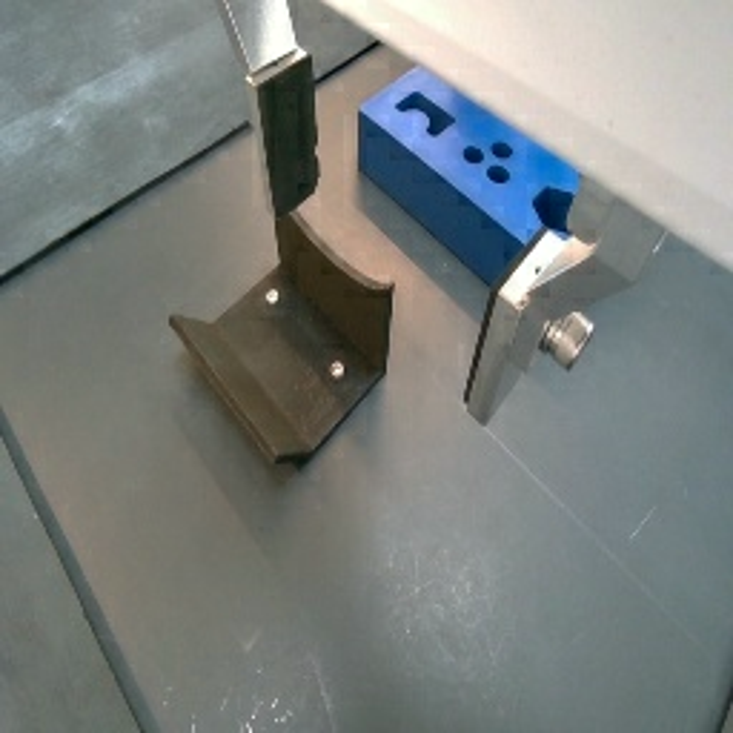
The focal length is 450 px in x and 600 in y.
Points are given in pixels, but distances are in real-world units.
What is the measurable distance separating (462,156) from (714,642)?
12.27 inches

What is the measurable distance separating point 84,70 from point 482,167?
14.29 inches

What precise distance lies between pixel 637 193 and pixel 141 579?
0.299 metres

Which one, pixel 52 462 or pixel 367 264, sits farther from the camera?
pixel 367 264

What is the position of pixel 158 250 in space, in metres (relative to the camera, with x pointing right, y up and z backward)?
(-0.179, 0.078, -0.399)

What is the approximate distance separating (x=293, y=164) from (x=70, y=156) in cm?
35.5

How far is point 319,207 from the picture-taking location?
42.7 centimetres

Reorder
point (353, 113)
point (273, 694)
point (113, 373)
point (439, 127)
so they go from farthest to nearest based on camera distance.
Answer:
point (353, 113) → point (439, 127) → point (113, 373) → point (273, 694)

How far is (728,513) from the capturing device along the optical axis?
0.986 ft

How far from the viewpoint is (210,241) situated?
0.405 metres

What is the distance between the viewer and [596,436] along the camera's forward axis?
12.79 inches

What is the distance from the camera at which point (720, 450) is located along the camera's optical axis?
321 mm

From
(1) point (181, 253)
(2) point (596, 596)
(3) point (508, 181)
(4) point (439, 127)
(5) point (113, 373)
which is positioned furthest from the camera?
(4) point (439, 127)

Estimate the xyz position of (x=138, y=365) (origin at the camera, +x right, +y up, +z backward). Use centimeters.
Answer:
(-17.0, 0.1, -34.5)

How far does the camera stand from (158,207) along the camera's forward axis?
1.393 ft

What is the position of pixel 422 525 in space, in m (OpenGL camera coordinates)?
(0.042, -0.079, -0.295)

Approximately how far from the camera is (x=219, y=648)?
26.0 centimetres

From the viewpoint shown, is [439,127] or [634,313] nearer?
[634,313]

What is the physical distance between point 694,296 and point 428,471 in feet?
0.903

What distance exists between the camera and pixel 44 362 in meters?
0.345

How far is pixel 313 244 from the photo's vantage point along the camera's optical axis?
32.6 cm

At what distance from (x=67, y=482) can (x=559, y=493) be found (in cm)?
33.7
